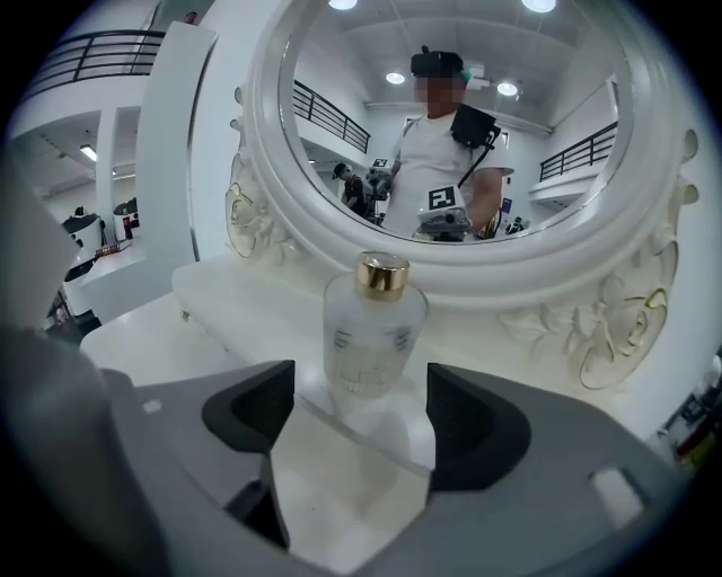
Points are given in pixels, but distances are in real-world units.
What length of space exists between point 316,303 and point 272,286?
0.086 m

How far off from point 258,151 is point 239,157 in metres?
0.064

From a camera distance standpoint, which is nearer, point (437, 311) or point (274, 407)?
point (274, 407)

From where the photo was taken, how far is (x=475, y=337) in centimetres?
14.5

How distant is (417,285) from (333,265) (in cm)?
9.7

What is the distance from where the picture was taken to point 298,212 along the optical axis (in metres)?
0.191

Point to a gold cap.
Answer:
(382, 276)

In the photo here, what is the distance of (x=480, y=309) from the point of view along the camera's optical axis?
13.4cm

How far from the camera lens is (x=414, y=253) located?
0.161m

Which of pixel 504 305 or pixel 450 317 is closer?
pixel 504 305

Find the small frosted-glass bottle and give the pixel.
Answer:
(372, 337)

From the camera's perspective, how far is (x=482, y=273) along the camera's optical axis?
0.129 metres

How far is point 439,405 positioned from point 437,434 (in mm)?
19

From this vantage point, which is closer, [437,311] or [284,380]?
[284,380]

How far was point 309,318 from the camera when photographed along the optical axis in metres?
0.200

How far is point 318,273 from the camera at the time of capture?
0.715 ft

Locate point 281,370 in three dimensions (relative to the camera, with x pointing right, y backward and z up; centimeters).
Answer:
(-3.7, -7.0, -3.9)

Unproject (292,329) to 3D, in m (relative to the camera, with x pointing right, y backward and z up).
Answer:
(-0.079, -0.185, -0.051)

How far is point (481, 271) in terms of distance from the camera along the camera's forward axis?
0.426 feet
